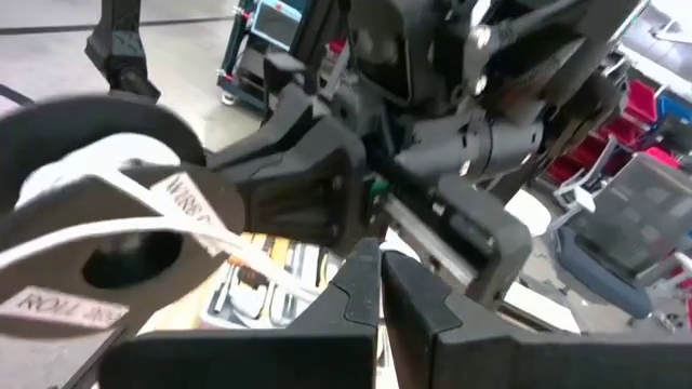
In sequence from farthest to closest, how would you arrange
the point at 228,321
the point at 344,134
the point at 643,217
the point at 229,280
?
the point at 643,217
the point at 229,280
the point at 228,321
the point at 344,134

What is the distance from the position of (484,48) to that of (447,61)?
14 mm

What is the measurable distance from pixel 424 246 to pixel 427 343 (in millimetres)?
63

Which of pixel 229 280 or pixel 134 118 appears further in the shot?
pixel 229 280

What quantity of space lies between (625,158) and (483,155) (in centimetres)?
404.7

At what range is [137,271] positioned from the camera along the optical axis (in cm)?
10.4

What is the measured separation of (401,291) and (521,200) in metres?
1.940

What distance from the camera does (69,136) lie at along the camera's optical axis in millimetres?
98

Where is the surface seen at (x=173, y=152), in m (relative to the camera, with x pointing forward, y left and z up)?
(0.117, 0.058, 0.015)

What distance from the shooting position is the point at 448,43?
124mm

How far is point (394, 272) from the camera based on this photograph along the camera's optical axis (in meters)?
0.084

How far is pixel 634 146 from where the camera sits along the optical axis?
3.560 metres

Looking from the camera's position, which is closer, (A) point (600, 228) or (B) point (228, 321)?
(B) point (228, 321)

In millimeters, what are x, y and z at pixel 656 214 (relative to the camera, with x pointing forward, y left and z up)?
(1955, -1747, -104)

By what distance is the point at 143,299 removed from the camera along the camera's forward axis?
0.110 m

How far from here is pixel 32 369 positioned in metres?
0.308

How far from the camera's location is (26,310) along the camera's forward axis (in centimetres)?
8.8

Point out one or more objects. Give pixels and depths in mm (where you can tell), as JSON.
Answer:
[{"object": "printed tag", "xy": [178, 200], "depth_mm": 106}, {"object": "white strand", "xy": [257, 259]}]
